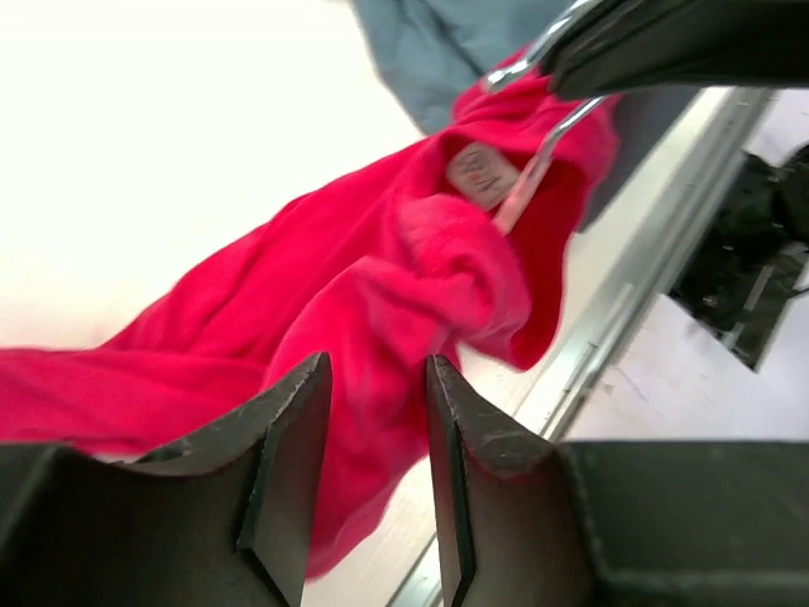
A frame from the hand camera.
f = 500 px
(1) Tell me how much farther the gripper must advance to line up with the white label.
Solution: 72 millimeters
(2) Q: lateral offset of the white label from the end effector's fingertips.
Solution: right by 37 millimeters
